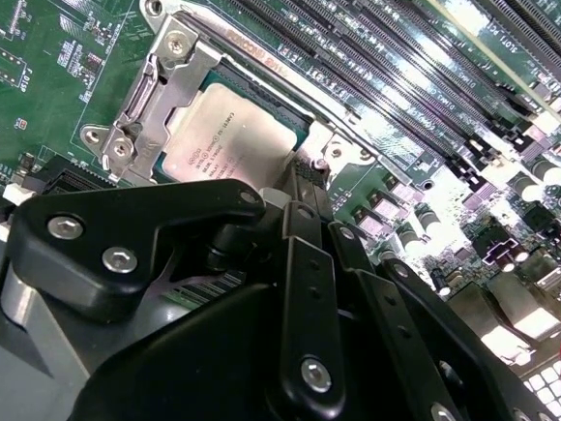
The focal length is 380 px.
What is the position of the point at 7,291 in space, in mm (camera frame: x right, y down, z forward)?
(-54, 16, 74)

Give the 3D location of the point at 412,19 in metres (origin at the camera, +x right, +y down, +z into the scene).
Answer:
(0.044, -0.063, 0.126)

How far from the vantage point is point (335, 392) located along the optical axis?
0.205 ft

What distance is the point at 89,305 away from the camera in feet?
0.223

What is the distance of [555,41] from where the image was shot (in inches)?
4.97

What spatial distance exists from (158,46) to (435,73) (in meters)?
0.097

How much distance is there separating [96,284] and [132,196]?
0.089 feet

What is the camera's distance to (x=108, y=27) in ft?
0.420

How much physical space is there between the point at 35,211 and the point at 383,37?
116mm

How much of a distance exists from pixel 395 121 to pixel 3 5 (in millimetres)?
142

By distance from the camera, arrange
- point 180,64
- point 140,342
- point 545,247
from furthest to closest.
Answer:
point 545,247, point 180,64, point 140,342

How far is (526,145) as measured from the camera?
0.442ft

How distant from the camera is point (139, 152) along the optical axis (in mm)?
145

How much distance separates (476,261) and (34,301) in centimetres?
18.1

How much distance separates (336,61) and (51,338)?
117mm

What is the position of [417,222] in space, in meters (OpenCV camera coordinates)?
(0.061, 0.005, 0.172)

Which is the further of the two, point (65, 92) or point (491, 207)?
point (491, 207)

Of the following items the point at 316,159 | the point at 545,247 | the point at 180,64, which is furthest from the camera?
the point at 545,247

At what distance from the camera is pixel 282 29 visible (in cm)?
12.8

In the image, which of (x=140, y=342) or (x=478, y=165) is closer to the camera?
(x=140, y=342)

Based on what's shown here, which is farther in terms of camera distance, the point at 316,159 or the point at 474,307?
the point at 474,307

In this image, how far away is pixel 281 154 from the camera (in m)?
0.146

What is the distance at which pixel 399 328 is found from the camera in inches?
3.31
